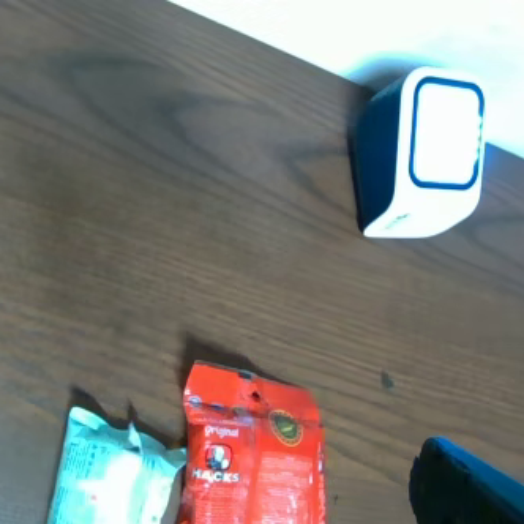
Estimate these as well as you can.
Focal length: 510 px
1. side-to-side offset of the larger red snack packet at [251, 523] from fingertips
right 4.1 cm
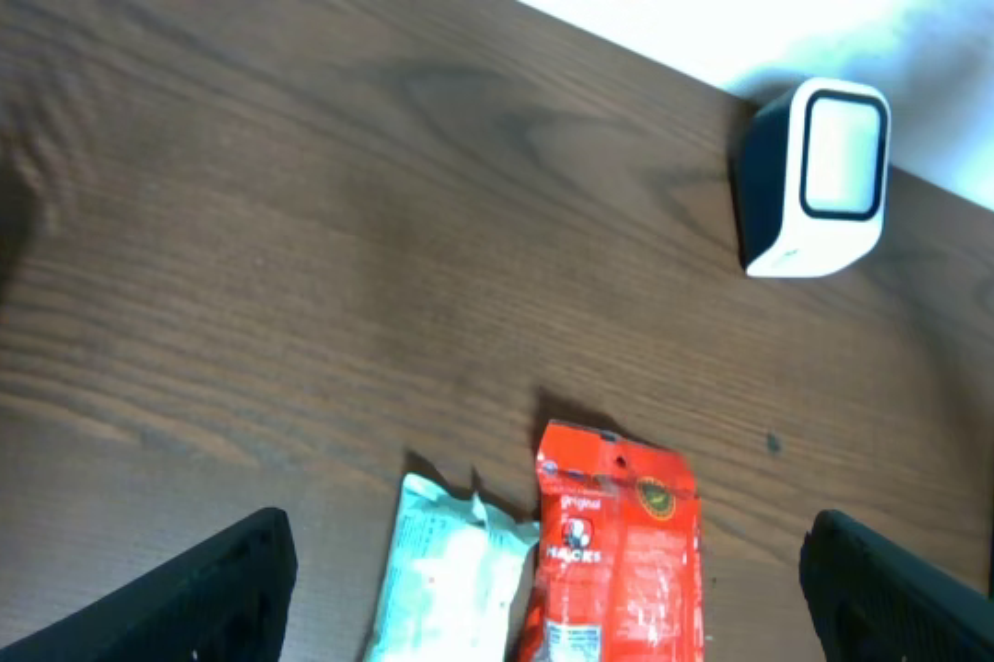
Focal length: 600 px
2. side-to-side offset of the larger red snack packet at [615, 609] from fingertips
right 4.1 cm
